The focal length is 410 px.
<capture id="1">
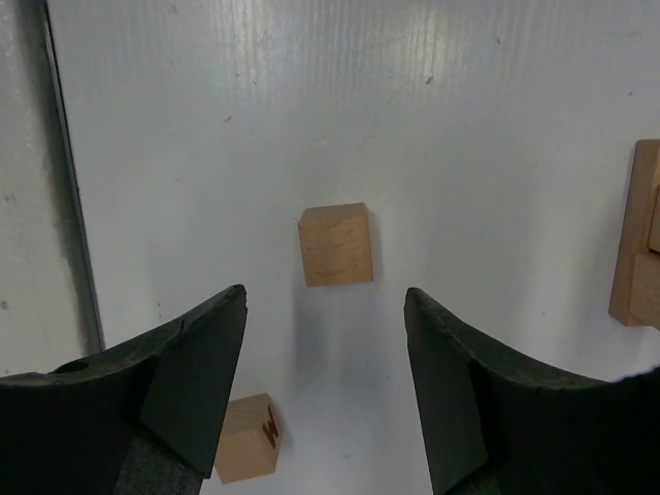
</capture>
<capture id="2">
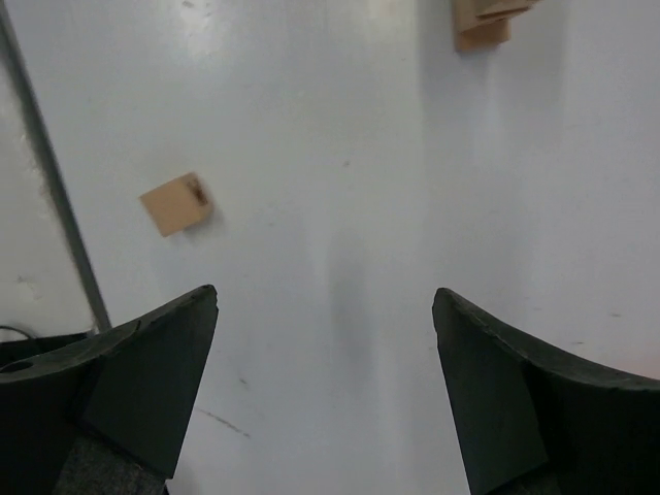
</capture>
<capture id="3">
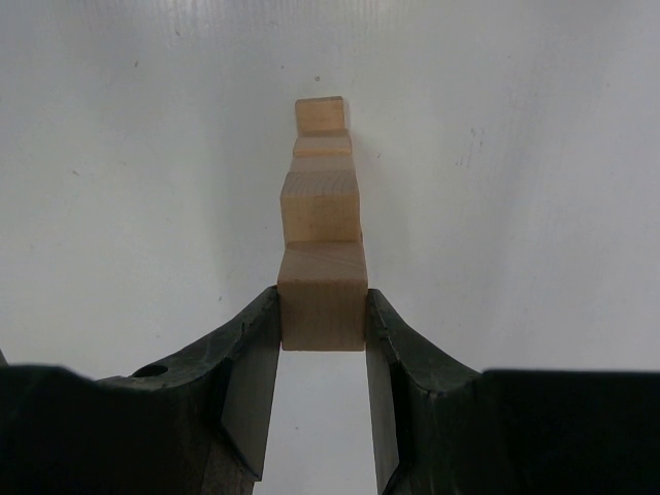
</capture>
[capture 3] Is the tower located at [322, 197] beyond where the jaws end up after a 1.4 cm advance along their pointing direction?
Yes
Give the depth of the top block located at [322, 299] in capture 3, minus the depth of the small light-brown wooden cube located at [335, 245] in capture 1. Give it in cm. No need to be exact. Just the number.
-4
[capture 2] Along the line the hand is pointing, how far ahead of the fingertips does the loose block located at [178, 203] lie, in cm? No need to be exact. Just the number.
10
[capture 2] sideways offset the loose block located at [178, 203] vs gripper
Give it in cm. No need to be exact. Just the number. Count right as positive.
-10
